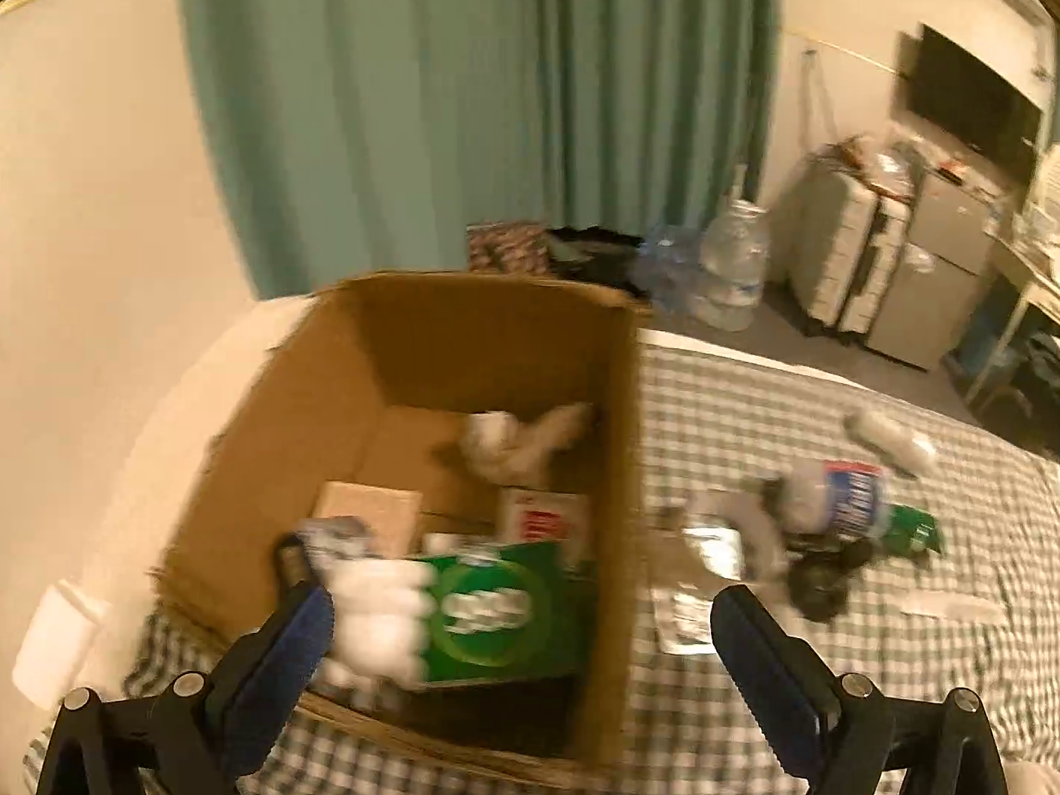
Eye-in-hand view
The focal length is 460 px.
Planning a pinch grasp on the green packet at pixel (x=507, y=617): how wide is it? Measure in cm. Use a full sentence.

In reality, the green packet at pixel (x=507, y=617) is 8.0 centimeters wide.

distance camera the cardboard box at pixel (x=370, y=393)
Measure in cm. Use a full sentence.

The depth of the cardboard box at pixel (x=370, y=393) is 37.6 centimeters.

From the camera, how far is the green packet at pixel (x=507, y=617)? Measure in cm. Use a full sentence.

The range from the camera to the green packet at pixel (x=507, y=617) is 21.9 centimeters.

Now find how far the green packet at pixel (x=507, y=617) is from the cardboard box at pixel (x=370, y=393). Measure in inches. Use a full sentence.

The distance separating the cardboard box at pixel (x=370, y=393) and the green packet at pixel (x=507, y=617) is roughly 9.4 inches.

